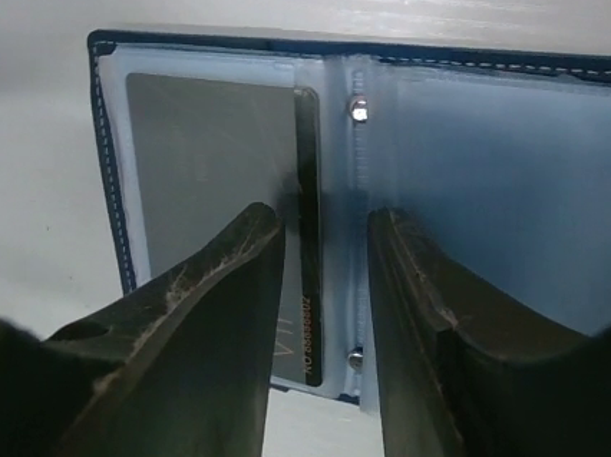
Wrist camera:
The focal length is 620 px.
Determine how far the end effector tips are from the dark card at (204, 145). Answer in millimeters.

The fingertips are 40 millimeters from the dark card at (204, 145).

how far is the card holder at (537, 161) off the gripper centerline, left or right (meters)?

Approximately 0.045 meters to the right.

